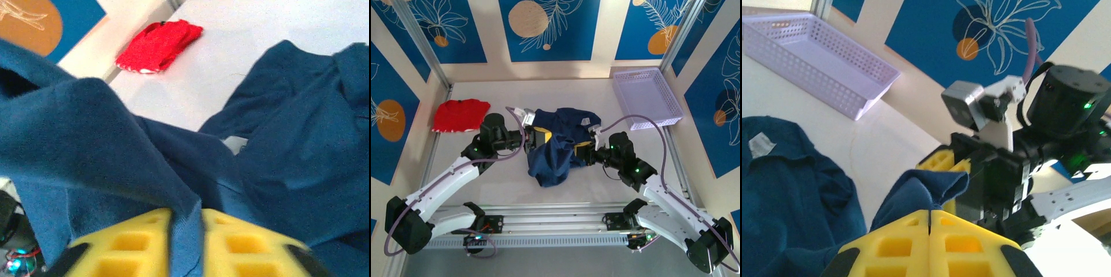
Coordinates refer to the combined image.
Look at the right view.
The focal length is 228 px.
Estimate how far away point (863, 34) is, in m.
0.719
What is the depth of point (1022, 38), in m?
0.590
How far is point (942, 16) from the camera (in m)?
0.628
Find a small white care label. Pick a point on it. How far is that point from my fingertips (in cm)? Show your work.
Where the fingertips would meet: pixel (930, 222), depth ≈ 9.4 cm
Small white care label: pixel (761, 144), depth ≈ 39.3 cm
Ahead = object depth - fingertip depth = 39.3 - 9.4 = 29.9 cm
Right of the fingertips ≈ -29.1 cm
Down from the fingertips ≈ -2.4 cm
Distance = √(ahead² + right² + down²) = √(29.9² + (-29.1)² + (-2.4)²) = 41.8 cm
